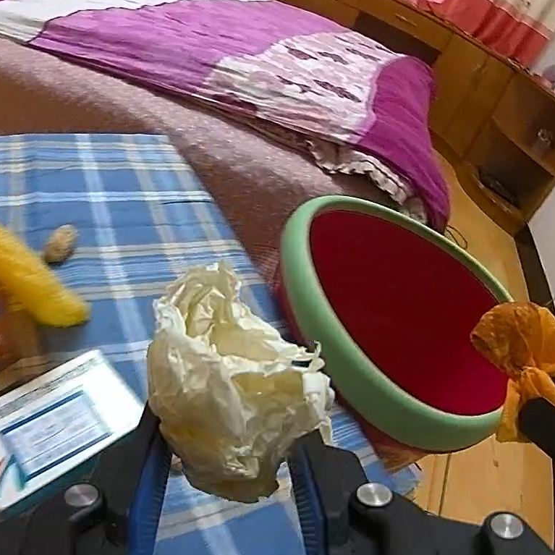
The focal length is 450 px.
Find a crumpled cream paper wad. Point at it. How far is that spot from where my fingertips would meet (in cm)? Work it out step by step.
Where the fingertips would meet: at (233, 413), depth ≈ 13.1 cm
Crumpled cream paper wad: at (233, 384), depth ≈ 9.4 cm
Forward = object depth - fingertip depth = 9.4 - 13.1 = -3.7 cm
Right of the fingertips ≈ 0.0 cm
Down from the fingertips ≈ -1.6 cm
Total distance = √(forward² + right² + down²) = √((-3.7)² + 0.0² + (-1.6)²) = 4.0 cm
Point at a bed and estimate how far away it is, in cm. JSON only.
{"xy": [168, 37], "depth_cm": 78.7}
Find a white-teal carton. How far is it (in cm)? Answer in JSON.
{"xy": [45, 428], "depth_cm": 18.6}
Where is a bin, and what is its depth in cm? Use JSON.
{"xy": [392, 391], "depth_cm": 25.7}
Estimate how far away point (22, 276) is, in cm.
18.3
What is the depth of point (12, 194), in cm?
31.4
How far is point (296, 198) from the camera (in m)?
0.695
